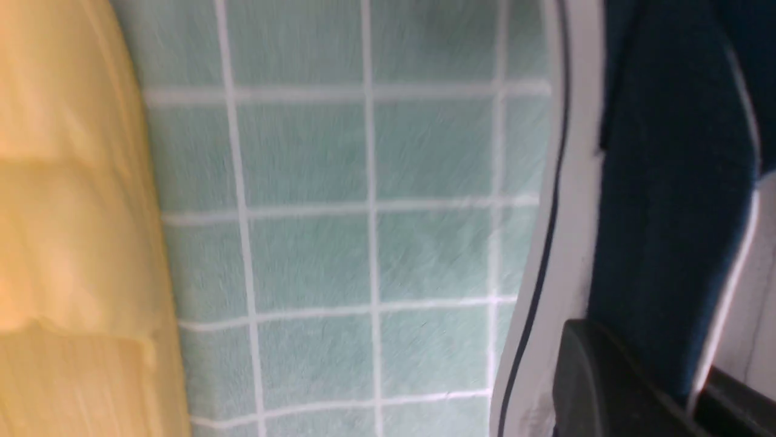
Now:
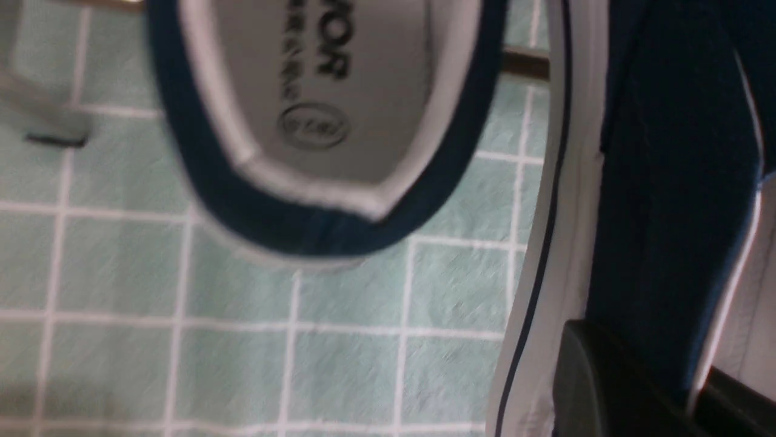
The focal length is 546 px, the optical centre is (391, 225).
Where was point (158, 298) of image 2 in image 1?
out of view
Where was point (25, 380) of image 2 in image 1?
out of view
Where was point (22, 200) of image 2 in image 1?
out of view
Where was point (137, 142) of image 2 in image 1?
out of view
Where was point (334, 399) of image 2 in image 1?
out of view
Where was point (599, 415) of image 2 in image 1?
on the gripper
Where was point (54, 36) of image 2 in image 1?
out of view
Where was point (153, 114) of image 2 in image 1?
out of view
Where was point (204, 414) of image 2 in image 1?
out of view
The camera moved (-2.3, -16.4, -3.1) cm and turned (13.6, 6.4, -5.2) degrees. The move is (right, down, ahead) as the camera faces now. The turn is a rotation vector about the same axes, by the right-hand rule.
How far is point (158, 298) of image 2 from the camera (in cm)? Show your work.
Same point in image 1: out of view, so can't triangulate
Depth by eye ≈ 21.9 cm
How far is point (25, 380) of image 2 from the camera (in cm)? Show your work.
Same point in image 1: out of view, so can't triangulate
Depth by eye ≈ 20.9 cm
